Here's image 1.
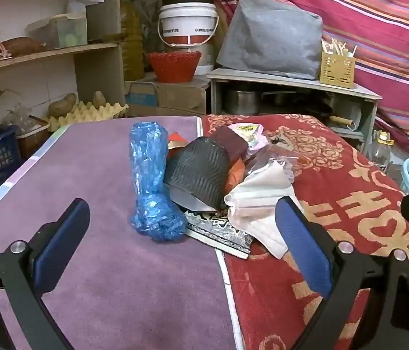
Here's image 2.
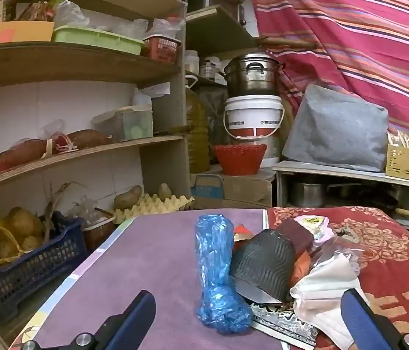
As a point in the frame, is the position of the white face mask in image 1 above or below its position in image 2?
Above.
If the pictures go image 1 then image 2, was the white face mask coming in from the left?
Yes.
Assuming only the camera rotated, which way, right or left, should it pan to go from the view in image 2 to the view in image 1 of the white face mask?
Right.
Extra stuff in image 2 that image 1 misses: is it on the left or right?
Left.
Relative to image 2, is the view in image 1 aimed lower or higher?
Lower.
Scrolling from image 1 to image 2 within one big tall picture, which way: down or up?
Up.
